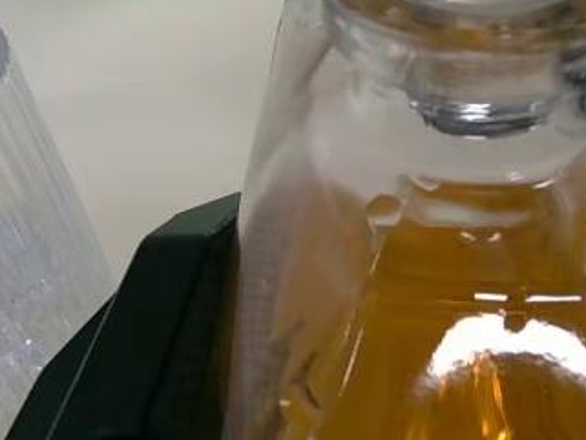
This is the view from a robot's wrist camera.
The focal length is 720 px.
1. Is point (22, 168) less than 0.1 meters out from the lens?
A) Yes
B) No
B) No
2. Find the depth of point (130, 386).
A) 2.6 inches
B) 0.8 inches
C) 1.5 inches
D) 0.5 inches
A) 2.6 inches
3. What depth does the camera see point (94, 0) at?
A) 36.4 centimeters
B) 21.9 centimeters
A) 36.4 centimeters
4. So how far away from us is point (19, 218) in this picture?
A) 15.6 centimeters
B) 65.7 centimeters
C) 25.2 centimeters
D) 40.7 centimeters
A) 15.6 centimeters
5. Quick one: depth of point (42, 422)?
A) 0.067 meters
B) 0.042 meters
A) 0.067 meters
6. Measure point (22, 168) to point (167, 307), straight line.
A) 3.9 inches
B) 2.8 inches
A) 3.9 inches
